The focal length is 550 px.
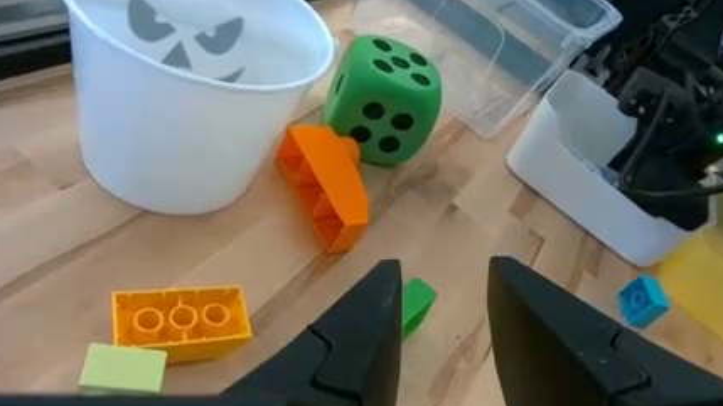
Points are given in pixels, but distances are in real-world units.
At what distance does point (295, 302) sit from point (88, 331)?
0.113 m

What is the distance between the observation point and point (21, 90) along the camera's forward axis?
0.371 m

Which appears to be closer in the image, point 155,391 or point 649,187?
point 155,391

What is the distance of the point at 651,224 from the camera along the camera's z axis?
1.593 ft

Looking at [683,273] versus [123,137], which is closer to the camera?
[123,137]

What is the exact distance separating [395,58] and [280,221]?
0.165 m

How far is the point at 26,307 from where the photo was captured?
28.1 centimetres

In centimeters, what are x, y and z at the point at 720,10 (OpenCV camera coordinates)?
(39.8, -21.3, 56.7)

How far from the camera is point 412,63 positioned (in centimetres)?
44.3

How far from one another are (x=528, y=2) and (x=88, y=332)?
413mm

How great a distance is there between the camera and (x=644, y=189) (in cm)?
44.8

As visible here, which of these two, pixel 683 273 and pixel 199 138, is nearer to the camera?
pixel 199 138

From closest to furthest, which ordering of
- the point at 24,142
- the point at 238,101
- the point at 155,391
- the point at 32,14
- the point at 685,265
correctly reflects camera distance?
1. the point at 155,391
2. the point at 238,101
3. the point at 24,142
4. the point at 685,265
5. the point at 32,14

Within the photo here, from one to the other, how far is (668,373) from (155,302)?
26.4 centimetres

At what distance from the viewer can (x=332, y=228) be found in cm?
37.2

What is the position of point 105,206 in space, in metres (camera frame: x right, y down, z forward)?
(-0.153, 0.002, 0.337)

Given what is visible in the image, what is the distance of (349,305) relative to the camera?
0.083 meters

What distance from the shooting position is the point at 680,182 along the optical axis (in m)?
0.439

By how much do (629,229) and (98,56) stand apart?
0.455 m

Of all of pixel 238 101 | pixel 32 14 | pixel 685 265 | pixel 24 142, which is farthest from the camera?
pixel 32 14

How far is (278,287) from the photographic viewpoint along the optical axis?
0.346 meters

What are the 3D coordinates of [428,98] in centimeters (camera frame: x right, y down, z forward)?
(5.3, -8.2, 42.4)
